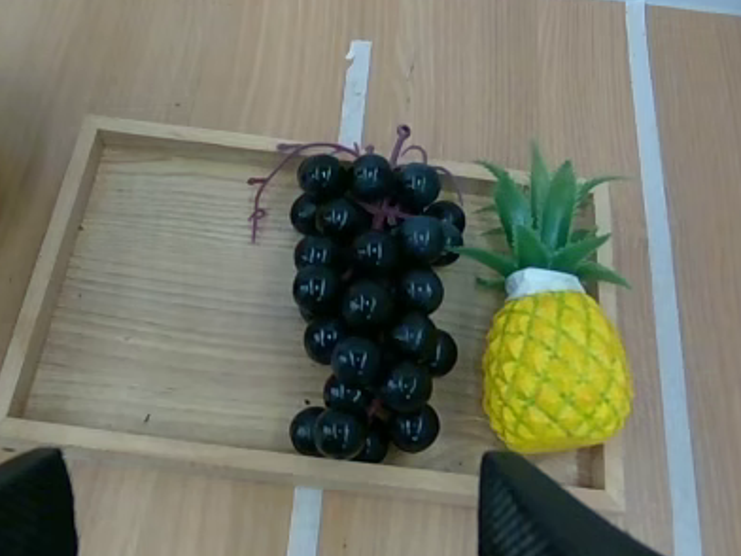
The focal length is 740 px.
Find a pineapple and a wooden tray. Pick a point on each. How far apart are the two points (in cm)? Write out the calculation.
Pineapple: pixel (556, 373), depth: about 27.4 cm
Wooden tray: pixel (157, 343), depth: about 32.7 cm
Gap across the image: about 16.4 cm
Depth gap = 32.7 - 27.4 = 5.3 cm
Total distance = sqrt(gap across the image^2 + depth gap^2) = sqrt(16.4^2 + 5.3^2) = 17.2 cm
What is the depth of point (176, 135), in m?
0.356
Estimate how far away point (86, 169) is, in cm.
34.7
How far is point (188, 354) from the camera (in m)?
0.326
